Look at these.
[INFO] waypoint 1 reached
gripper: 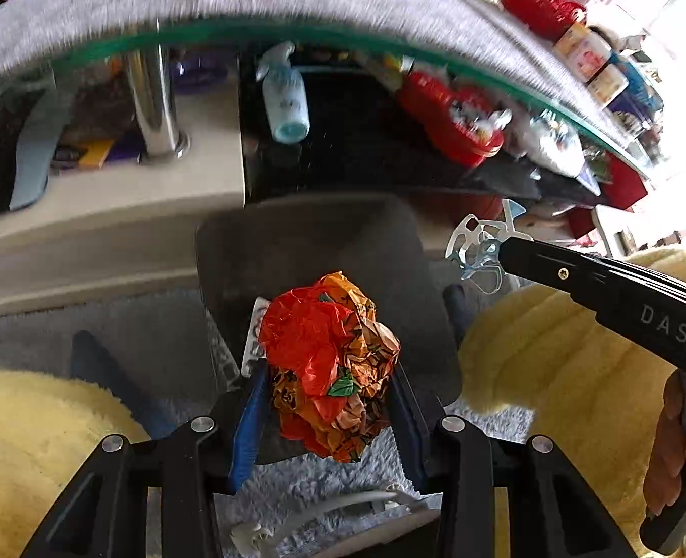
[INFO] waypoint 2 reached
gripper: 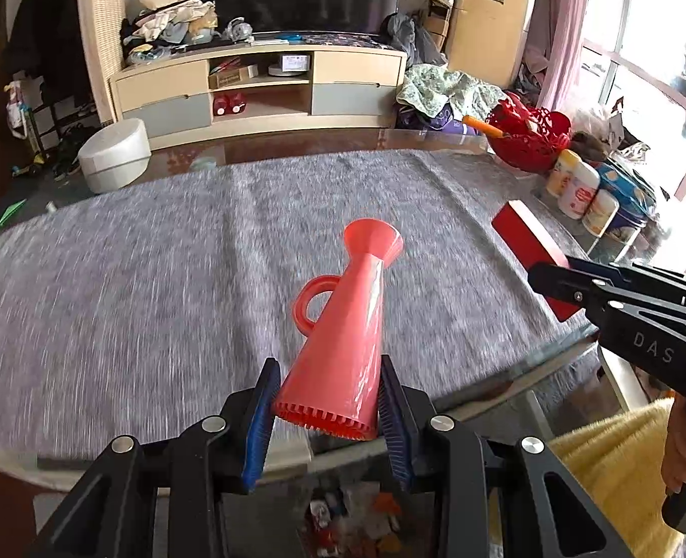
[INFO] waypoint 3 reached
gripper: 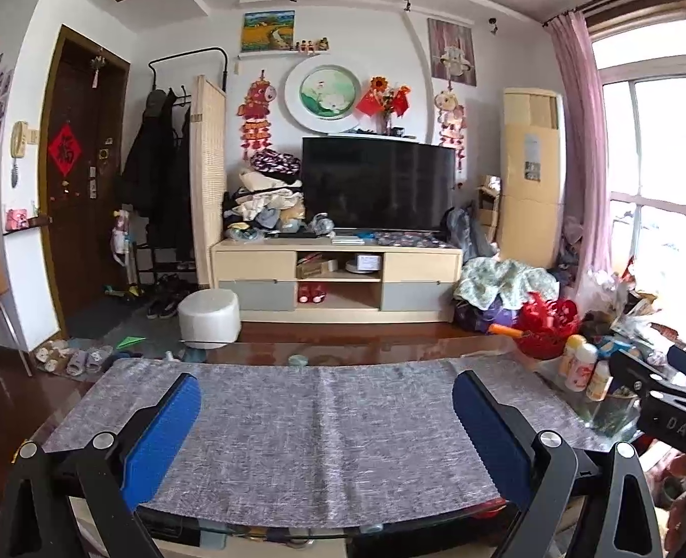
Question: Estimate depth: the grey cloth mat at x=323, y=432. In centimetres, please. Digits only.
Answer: 46.6

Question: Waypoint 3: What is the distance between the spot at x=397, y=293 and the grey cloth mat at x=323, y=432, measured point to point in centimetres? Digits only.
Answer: 139.0

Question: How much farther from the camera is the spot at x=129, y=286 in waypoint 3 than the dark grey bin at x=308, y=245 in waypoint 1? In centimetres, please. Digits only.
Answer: 170.5

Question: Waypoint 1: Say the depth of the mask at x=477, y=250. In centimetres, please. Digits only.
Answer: 16.2

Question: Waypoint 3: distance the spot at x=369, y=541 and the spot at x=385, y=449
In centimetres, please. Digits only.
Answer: 19.4

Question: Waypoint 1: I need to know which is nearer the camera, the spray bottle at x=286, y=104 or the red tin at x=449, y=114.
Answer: spray bottle

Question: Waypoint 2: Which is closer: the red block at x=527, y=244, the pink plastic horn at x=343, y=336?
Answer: pink plastic horn

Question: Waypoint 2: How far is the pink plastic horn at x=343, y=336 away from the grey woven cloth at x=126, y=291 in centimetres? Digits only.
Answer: 27.6

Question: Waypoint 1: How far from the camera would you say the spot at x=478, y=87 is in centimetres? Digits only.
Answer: 38.9

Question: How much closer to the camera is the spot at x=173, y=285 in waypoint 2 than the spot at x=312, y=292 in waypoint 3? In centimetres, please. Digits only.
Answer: 162.1

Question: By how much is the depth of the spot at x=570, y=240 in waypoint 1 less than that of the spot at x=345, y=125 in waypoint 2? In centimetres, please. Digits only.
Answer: 80.3

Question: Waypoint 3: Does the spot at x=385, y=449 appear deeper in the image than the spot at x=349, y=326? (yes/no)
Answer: No.

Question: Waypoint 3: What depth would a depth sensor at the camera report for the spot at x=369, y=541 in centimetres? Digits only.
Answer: 39.6

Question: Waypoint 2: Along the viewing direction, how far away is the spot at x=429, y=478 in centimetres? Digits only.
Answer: 6.0

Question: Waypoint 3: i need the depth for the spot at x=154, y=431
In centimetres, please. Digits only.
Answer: 7.4

